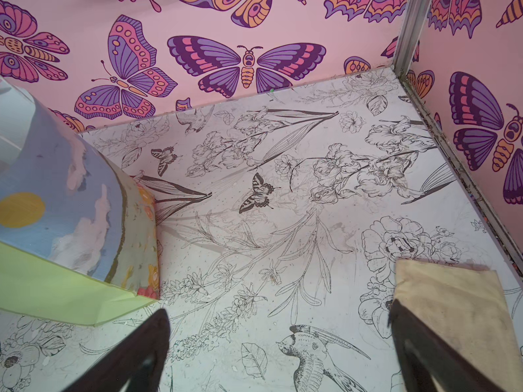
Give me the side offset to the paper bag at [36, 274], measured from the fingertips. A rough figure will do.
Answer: Left by 10 inches.
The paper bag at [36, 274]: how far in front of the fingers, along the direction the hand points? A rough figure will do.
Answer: Around 4 inches.
